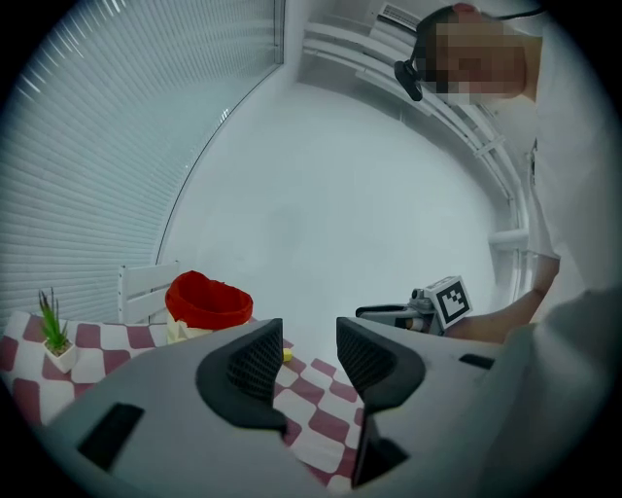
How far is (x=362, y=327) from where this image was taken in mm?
92

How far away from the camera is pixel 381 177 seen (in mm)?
978

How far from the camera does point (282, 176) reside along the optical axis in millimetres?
892

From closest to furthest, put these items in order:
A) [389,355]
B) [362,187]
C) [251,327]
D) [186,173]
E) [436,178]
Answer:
[389,355] → [251,327] → [186,173] → [362,187] → [436,178]

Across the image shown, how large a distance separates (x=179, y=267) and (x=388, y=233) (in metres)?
1.314

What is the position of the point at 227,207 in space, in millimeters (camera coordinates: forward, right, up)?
(840, -531, 260)

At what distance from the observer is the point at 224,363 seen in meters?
0.051

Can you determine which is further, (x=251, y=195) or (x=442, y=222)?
(x=442, y=222)

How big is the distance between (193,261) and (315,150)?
1097mm

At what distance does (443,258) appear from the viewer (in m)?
1.025

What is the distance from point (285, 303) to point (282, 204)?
2.016 feet

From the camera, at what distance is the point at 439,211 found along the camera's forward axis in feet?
3.422

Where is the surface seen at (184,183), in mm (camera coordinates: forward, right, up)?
(525, -597, 306)

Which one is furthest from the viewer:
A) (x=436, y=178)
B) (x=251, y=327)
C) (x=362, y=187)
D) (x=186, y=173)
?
(x=436, y=178)

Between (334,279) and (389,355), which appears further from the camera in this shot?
(334,279)

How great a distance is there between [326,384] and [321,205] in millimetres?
889

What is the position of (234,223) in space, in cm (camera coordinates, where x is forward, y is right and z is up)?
(84.3, -47.7, 15.8)

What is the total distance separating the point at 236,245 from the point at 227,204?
0.891ft

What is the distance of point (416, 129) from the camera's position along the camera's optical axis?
3.520 feet

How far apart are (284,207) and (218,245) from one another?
0.478 metres

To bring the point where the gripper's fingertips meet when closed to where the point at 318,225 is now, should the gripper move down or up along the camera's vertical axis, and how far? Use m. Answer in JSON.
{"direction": "up", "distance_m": 0.200}

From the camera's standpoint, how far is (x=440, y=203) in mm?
1052

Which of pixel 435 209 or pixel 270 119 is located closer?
pixel 270 119

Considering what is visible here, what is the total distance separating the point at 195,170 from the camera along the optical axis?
55.1 cm

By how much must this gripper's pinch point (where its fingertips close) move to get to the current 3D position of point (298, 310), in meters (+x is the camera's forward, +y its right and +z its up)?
(0.756, -0.088, -0.332)

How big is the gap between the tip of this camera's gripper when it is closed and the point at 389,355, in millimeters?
61

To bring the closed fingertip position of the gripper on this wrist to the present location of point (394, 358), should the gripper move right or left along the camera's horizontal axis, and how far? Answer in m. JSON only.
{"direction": "right", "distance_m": 0.029}
